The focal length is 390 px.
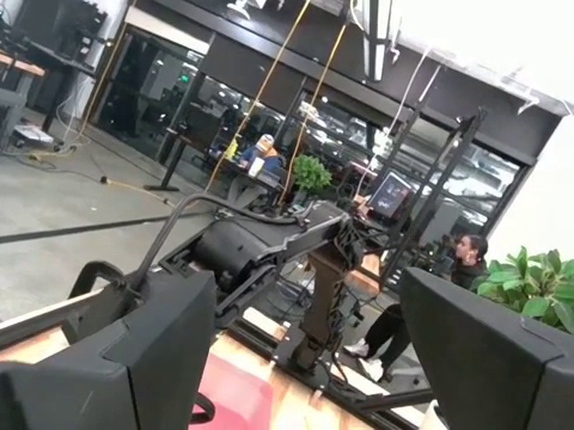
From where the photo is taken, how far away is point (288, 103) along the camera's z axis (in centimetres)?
437.7

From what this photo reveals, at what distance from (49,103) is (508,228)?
4.608 meters

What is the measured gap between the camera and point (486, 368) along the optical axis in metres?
0.071

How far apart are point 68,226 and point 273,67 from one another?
2847mm

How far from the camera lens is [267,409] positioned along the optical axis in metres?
0.575

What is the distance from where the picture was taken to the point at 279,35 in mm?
4345

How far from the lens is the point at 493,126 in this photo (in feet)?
13.670

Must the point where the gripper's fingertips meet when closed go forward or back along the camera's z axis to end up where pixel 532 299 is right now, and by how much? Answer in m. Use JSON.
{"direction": "forward", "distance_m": 0.414}

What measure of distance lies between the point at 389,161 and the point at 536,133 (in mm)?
1494

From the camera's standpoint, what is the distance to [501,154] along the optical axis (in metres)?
4.179

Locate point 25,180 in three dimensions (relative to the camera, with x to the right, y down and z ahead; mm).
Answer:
(-1988, -259, 2842)

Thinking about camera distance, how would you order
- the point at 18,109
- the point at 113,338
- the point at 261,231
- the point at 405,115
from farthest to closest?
1. the point at 405,115
2. the point at 18,109
3. the point at 261,231
4. the point at 113,338

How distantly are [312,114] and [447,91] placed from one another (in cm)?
145.4

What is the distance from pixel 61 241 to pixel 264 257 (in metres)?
2.410

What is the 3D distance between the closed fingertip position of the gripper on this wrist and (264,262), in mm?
239

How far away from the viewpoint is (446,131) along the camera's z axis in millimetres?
4222

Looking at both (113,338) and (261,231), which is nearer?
(113,338)

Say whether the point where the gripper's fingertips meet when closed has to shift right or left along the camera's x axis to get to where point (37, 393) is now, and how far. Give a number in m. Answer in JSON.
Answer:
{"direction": "left", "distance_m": 0.030}

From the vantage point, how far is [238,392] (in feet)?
1.950

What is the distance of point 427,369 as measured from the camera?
92 millimetres

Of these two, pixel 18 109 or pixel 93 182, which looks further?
pixel 93 182

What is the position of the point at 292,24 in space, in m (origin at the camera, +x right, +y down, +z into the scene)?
(0.055, -2.127, 4.328)

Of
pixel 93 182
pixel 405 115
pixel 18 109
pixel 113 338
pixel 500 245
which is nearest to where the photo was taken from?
pixel 113 338

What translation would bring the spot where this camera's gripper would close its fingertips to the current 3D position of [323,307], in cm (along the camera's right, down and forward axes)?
(6.1, 15.0, 60.5)

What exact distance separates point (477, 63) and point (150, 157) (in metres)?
3.706

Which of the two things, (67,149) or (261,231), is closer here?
(261,231)

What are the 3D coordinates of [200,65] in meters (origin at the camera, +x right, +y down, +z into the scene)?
(-1.005, -1.733, 4.439)
